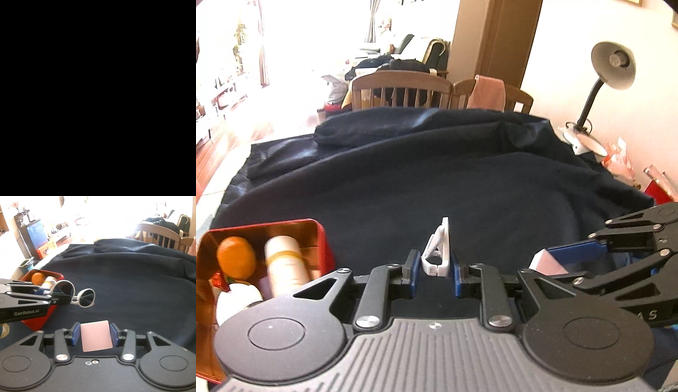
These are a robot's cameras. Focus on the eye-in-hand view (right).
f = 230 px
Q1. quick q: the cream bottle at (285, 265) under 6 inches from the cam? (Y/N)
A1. N

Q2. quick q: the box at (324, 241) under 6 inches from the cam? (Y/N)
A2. N

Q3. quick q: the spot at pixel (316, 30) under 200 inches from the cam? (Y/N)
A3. Y

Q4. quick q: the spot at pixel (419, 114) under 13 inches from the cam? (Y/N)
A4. N

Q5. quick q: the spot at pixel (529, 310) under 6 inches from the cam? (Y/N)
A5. Y

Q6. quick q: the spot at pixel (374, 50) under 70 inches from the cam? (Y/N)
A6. N

